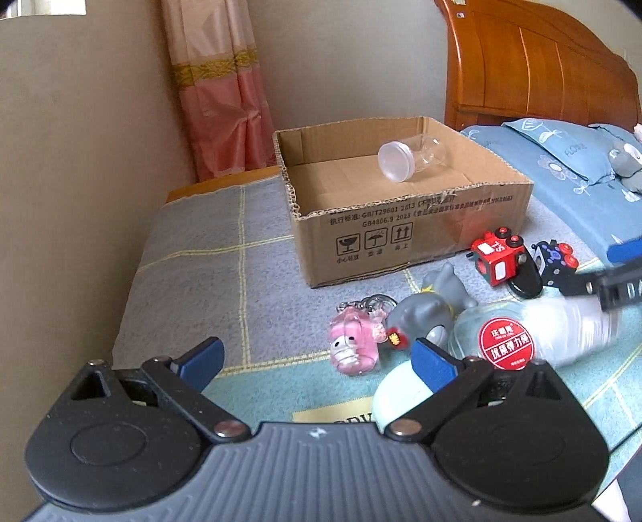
i need the depth for the cut-down cardboard box located at (401, 233)
Round it. Answer in a sentence. -> Its depth is about 25 cm.
Compared with the pale round container located at (401, 394), is point (555, 138) closer to the camera? -> no
More than 24 cm between the camera and the red label located at (505, 341)? -> no
In this picture, how far from the camera is the grey blanket located at (200, 261)? Round it. Tell me briefly. -> 31 cm or so.
Find which of the red toy train located at (495, 257) and the pink curtain located at (216, 100) lies farther from the camera. Answer in a sentence. -> The pink curtain is more distant.
